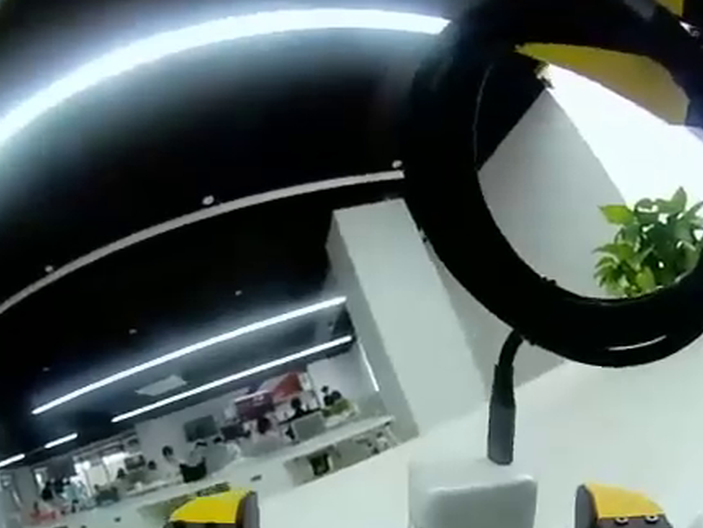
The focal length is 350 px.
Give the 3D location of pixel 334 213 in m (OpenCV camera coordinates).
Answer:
(-0.163, -0.464, 3.153)

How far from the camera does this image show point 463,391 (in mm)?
2531

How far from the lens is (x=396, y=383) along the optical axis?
2585mm

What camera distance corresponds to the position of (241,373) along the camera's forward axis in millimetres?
4810

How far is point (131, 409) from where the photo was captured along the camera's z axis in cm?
432.8

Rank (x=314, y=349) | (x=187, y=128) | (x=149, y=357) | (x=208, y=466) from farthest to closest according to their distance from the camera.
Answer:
(x=314, y=349), (x=149, y=357), (x=208, y=466), (x=187, y=128)

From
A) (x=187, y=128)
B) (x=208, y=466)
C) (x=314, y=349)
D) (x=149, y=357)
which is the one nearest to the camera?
(x=187, y=128)

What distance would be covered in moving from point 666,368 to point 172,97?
2.491 m

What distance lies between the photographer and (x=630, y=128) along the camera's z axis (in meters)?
1.629

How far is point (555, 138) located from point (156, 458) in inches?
247.36

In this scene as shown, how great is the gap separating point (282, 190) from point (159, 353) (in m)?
3.047

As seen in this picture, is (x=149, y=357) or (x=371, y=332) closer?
(x=371, y=332)

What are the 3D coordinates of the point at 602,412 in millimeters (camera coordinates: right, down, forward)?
(360, 202, 368)

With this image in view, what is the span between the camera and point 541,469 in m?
0.295

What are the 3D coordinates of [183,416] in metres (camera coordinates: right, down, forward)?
(-2.673, 2.140, 4.513)

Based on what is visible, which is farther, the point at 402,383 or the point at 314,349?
the point at 314,349

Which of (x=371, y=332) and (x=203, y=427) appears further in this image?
(x=203, y=427)

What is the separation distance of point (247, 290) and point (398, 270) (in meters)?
1.913

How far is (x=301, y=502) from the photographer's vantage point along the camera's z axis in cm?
58.6

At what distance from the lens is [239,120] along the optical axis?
2.130 m

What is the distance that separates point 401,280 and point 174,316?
2.745m

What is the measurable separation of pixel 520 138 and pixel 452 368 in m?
2.031

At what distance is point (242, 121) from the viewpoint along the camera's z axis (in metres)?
2.152
